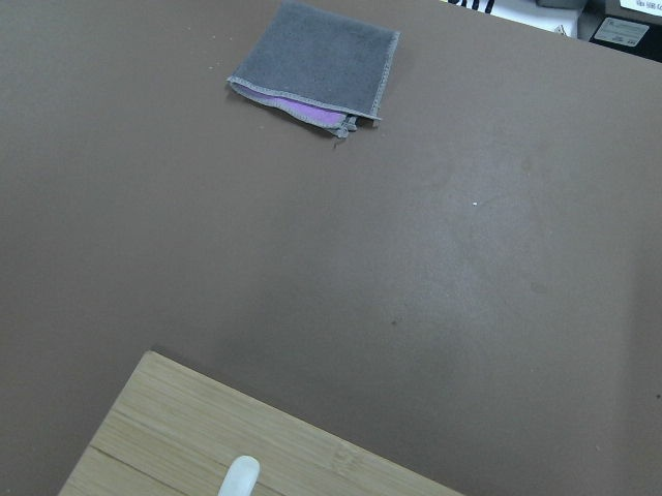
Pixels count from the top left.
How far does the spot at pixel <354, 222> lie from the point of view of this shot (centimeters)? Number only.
37.6
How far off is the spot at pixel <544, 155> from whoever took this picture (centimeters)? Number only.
41.0
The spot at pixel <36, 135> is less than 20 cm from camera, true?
Nope.
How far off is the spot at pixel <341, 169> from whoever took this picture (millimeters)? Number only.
397
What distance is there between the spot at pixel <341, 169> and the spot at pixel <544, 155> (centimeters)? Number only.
17.5
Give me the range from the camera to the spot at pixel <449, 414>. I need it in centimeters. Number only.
31.6
